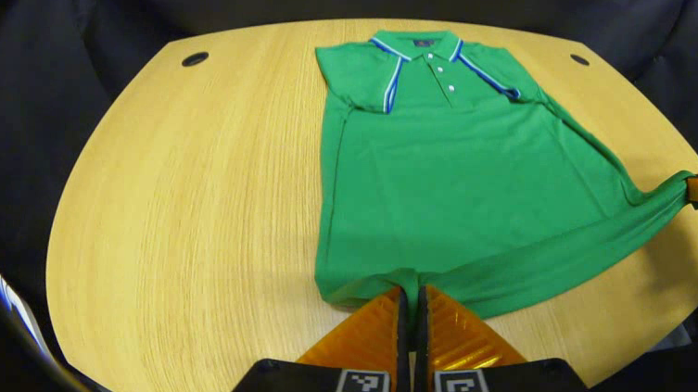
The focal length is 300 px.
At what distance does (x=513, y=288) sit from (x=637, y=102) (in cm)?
56.7

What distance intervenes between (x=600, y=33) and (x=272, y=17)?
0.863 metres

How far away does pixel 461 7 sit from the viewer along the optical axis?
48.9 centimetres

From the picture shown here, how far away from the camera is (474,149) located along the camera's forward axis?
11.14 inches

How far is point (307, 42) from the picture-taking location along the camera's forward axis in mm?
465

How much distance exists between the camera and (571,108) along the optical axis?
333mm

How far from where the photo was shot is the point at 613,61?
532 mm

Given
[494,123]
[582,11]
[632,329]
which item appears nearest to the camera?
[632,329]

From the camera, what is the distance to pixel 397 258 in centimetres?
22.2

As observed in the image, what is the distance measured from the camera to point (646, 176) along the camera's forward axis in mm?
249

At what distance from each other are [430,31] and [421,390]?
2.056 feet

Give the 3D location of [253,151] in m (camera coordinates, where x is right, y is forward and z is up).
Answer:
(-0.104, 0.302, 0.051)

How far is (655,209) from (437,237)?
0.256 metres

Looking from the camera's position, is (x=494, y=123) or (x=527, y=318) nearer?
(x=527, y=318)

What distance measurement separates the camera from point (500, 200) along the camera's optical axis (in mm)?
244

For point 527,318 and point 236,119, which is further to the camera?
point 236,119

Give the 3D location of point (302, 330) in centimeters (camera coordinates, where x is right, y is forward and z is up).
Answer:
(-4.0, 19.9, -11.3)

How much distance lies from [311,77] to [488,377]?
1.370 ft

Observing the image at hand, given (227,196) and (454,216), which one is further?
(227,196)

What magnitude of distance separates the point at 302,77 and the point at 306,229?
0.262 meters

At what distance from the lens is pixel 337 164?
282 mm

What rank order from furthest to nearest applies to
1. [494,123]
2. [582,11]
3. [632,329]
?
[582,11] → [494,123] → [632,329]

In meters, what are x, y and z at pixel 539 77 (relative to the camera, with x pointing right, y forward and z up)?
(0.315, 0.386, 0.229)
